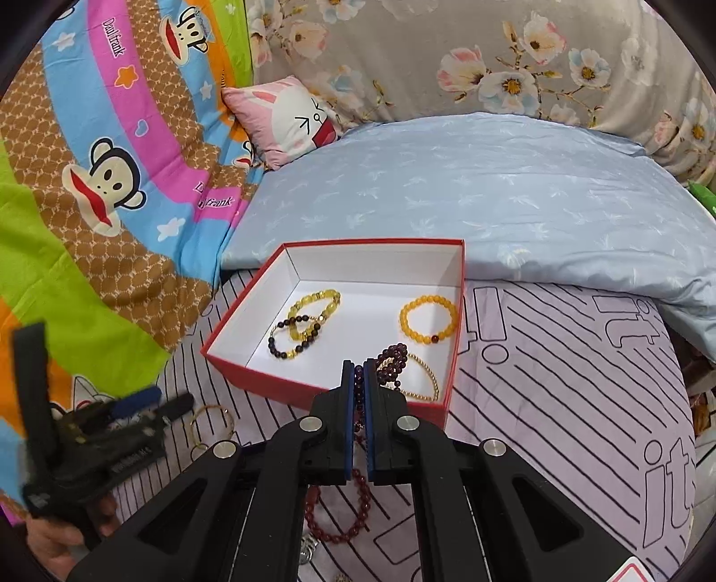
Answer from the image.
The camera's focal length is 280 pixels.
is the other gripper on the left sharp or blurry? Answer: blurry
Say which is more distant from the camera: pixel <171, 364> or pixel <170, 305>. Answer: Pixel <170, 305>.
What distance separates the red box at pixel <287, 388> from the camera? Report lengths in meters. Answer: 0.210 m.
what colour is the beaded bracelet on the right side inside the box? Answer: It's a yellow-orange colour.
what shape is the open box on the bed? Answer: rectangular, shallow tray shape
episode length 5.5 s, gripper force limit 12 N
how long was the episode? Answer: The episode was 5.5 s long.
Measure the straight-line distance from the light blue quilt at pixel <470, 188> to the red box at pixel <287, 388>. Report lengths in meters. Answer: 0.417 m.
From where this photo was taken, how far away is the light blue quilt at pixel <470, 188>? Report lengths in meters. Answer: 0.420 m.
